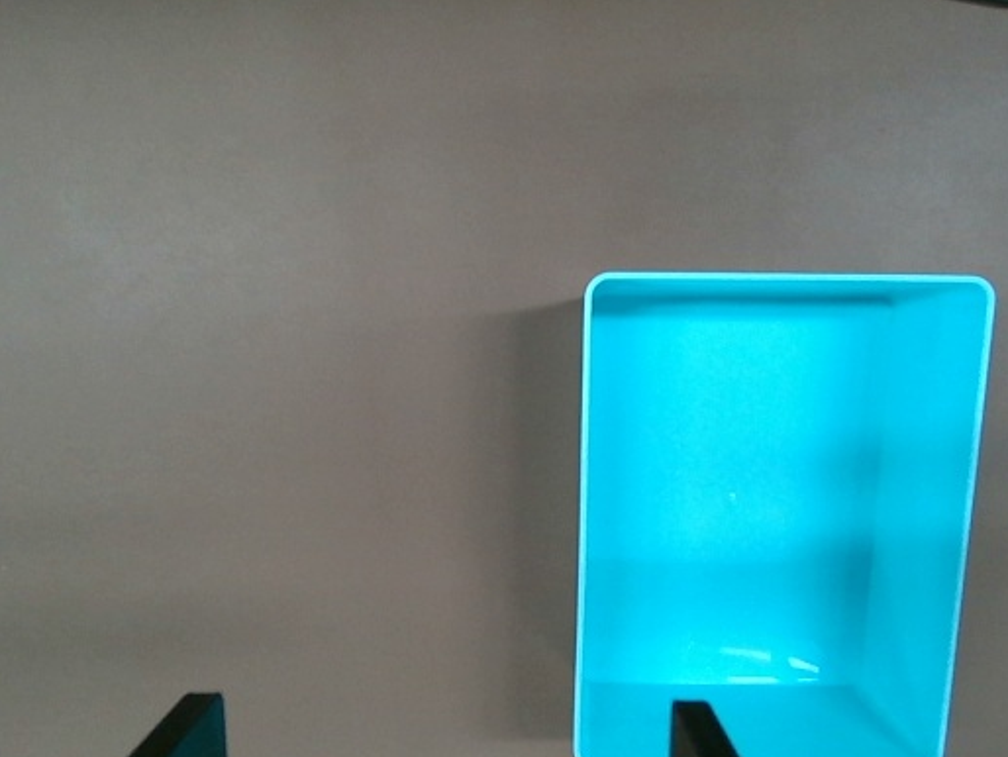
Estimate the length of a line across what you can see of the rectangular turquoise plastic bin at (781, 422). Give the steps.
Physical span ≈ 25.0 cm
Edges: (582, 518), (968, 527)
Span in pixels = √((968 − 582)² + (527 − 518)²) = 386 px
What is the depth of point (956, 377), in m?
0.47
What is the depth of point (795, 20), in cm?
51.1
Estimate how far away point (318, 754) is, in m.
0.61
